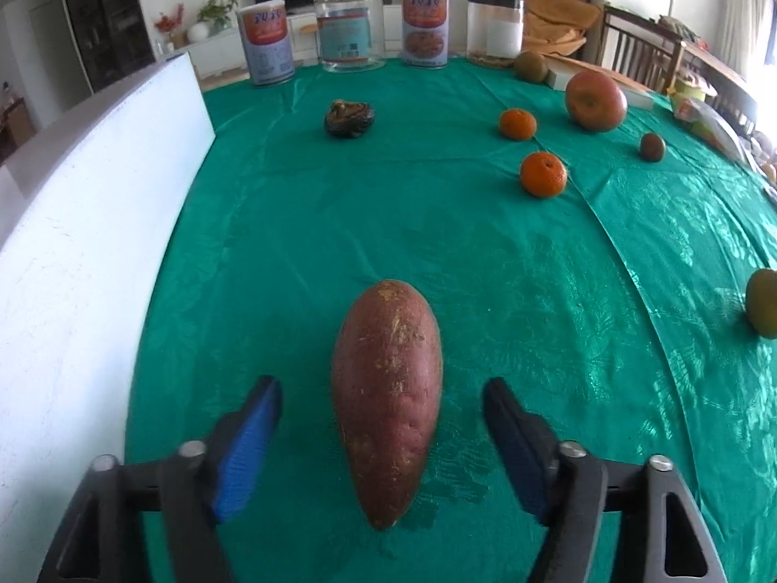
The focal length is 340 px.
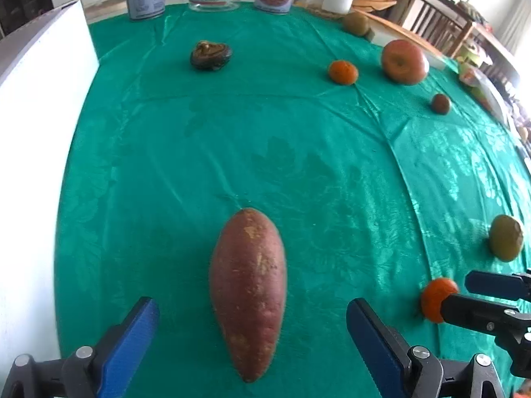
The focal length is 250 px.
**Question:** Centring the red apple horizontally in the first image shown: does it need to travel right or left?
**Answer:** left

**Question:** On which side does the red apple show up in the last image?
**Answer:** right

